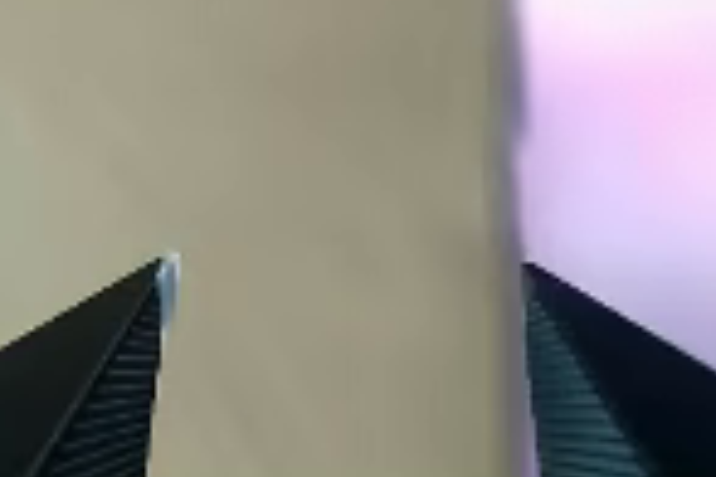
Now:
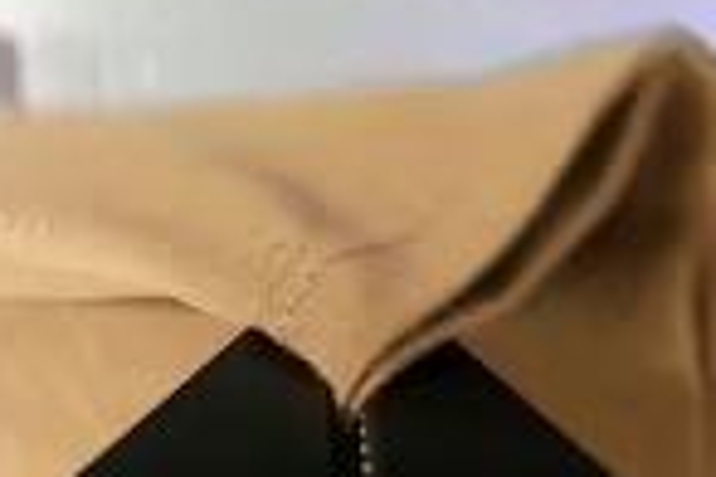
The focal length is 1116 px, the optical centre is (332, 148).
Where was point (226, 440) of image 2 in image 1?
on the gripper
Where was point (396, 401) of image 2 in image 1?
on the gripper
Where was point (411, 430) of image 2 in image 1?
on the gripper
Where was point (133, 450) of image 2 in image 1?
on the gripper
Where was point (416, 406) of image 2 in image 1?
on the gripper
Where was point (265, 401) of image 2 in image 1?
on the gripper
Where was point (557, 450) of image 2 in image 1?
on the gripper
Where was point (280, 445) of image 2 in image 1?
on the gripper
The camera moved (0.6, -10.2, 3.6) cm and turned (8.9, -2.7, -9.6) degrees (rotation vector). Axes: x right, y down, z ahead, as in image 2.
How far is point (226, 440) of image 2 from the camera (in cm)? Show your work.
In image 1: it moves with the camera, so can't triangulate
Depth by eye ~ 13.0 cm
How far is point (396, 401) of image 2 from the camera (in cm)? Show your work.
In image 1: it moves with the camera, so can't triangulate
Depth by eye ~ 14.2 cm
